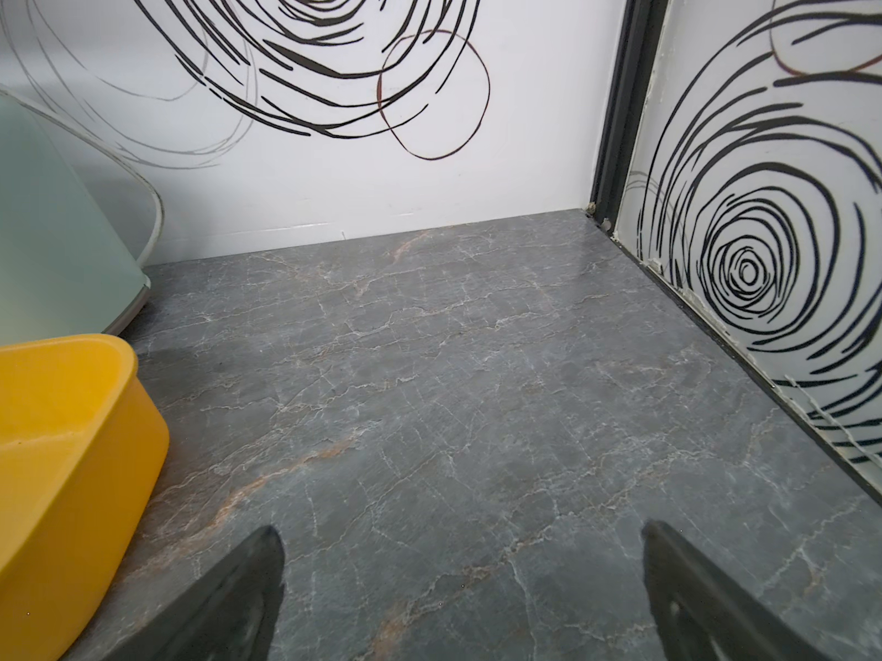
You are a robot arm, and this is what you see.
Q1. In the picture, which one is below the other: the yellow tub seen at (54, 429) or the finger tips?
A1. The finger tips.

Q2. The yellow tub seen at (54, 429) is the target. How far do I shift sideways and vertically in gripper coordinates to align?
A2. Left 10.4 inches; down 2.8 inches.

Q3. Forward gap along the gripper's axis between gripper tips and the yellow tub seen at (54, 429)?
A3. 4.8 inches.

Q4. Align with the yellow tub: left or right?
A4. Left.

